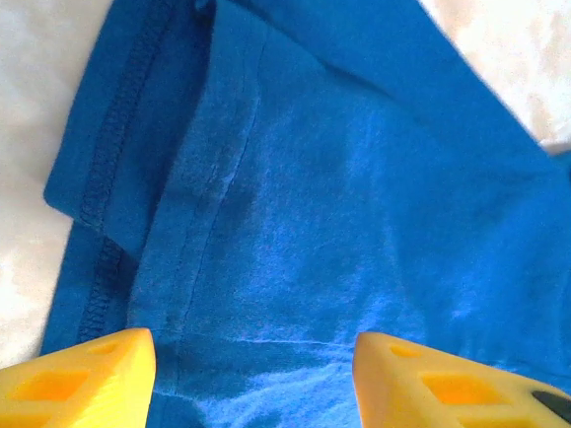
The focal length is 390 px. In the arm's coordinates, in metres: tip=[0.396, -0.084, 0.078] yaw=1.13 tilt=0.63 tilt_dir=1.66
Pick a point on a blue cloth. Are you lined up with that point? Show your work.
Blue cloth: at (289, 176)
Going straight down, the gripper lands at: (179, 289)
Gap right in the image ≈ 0.042 m
Gap up in the image ≈ 0.038 m
Image right, in the arm's axes = (cos(yaw), sin(yaw)) = (cos(1.13), sin(1.13)) = (0.427, 0.904)
Image up, in the arm's axes = (-sin(yaw), cos(yaw)) = (-0.904, 0.427)
Move = gap right × image right + gap up × image up = 0.042 × (0.427, 0.904) + 0.038 × (-0.904, 0.427) = (-0.016, 0.054) m
Goal = tip + move = (0.396, -0.084) + (-0.016, 0.054) = (0.380, -0.030) m
Distance to move = √((-0.016)² + 0.054²) = 0.056 m
Lined up (within 0.02 m)? 0.056 ≥ 0.02, so no
